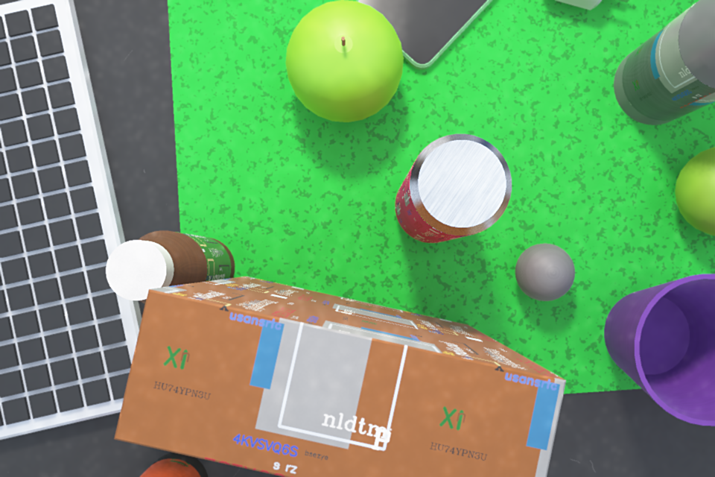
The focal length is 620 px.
At what distance from the camera does the ball near x=544, y=272 appear? Answer: I'd estimate 41.2cm.
At what distance from the camera does the box near x=331, y=387 appear? Answer: I'd estimate 23.8cm.
At what distance from the camera does the cup near x=669, y=344 appear? Answer: I'd estimate 44.5cm.
At what distance from the camera does pixel x=134, y=1 appear? Answer: I'd estimate 46.0cm.
At what distance from the camera does the can near x=453, y=189 appear? Answer: I'd estimate 31.9cm.
At what distance from the camera does pixel x=458, y=215 appear? Answer: I'd estimate 31.8cm.
Roughly how much farther back than pixel x=465, y=464 is pixel x=297, y=228? Answer: The gap is 21.6cm.
How far back from the lens is pixel x=115, y=406? Answer: Roughly 43.5cm.
